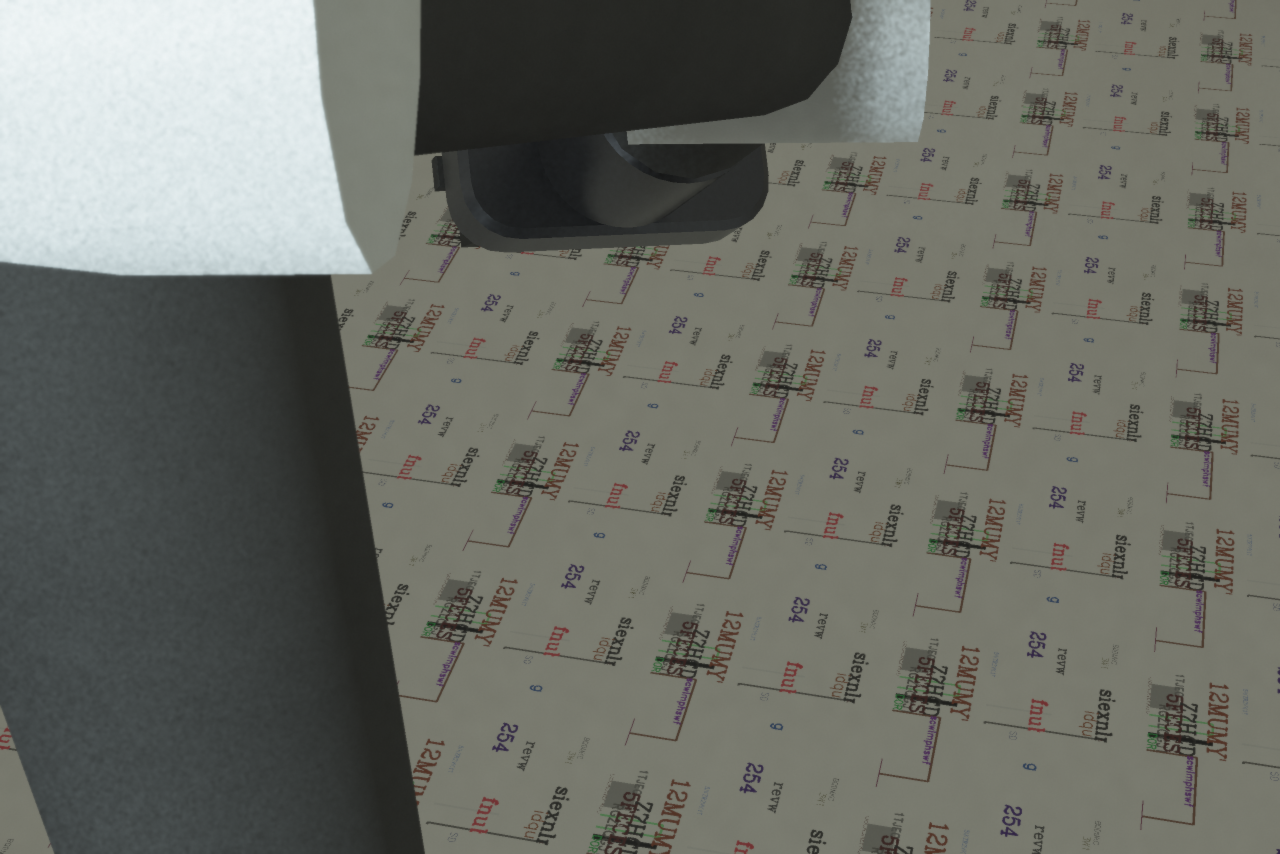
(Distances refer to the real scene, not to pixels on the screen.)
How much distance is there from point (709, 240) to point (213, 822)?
43.4cm

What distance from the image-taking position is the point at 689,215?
662mm

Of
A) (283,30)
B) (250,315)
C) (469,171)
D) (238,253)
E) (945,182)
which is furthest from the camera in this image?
(945,182)

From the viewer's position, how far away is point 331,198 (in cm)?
19.2

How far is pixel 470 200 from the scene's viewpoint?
2.102 feet

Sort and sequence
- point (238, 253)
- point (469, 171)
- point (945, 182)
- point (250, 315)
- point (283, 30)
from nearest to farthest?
point (283, 30) → point (238, 253) → point (250, 315) → point (469, 171) → point (945, 182)

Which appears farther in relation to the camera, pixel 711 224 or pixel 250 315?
pixel 711 224

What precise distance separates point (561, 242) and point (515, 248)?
0.015m

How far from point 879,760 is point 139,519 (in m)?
1.744

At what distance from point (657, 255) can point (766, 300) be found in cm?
17.2

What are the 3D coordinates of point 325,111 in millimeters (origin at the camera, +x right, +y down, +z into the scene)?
(-28, -28, 185)

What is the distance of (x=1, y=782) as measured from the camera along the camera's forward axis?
1.933 meters

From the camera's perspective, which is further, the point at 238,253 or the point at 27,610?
the point at 27,610

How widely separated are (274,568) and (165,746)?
0.097ft

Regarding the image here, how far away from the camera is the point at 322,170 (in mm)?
189

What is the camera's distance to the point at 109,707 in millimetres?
253

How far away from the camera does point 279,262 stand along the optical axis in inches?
8.10

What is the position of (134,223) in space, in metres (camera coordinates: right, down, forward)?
(-0.047, -0.019, 0.195)

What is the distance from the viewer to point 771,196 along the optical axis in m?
2.753

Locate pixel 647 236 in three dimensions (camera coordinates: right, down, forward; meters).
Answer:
(0.002, -0.061, 0.663)

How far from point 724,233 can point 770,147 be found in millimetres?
2213

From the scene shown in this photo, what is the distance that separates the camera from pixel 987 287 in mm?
2564
